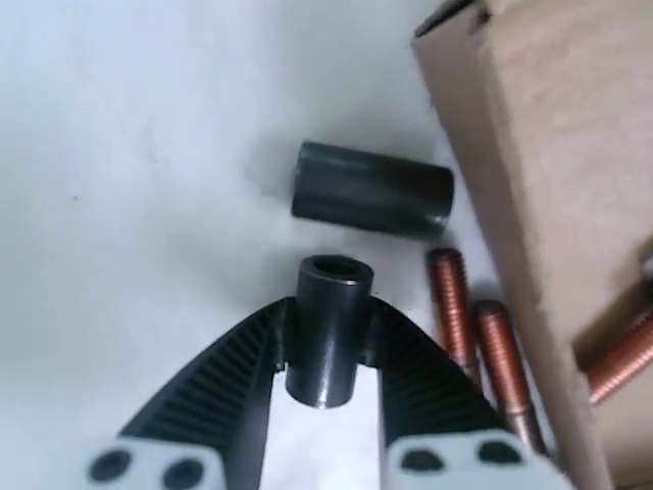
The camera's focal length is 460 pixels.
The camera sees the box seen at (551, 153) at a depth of 129 millimeters.
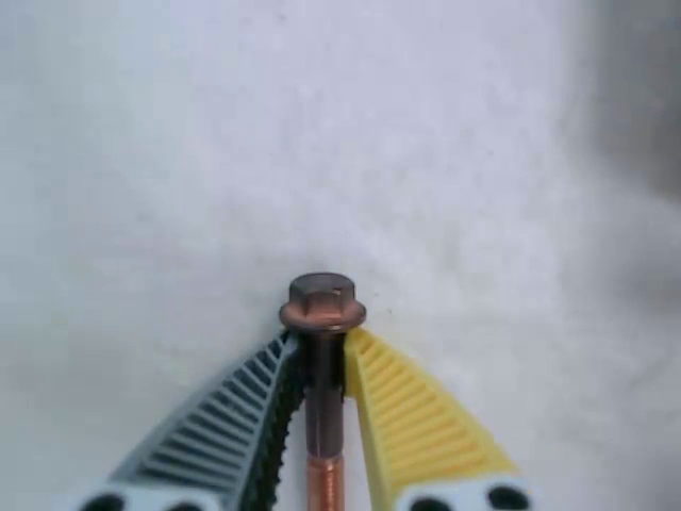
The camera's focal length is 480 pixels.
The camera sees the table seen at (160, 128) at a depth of 146 millimeters.
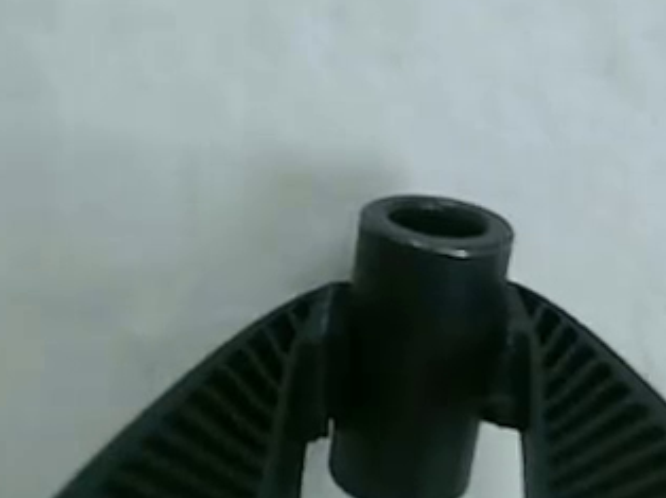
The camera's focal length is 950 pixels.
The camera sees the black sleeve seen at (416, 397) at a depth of 127 millimeters.
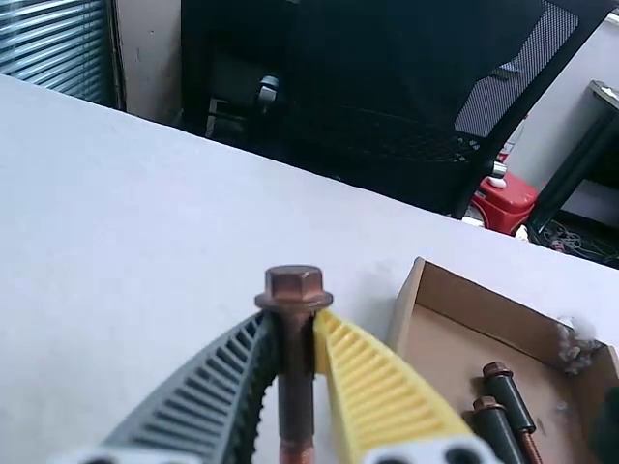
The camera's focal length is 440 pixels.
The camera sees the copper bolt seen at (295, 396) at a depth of 119 millimeters.
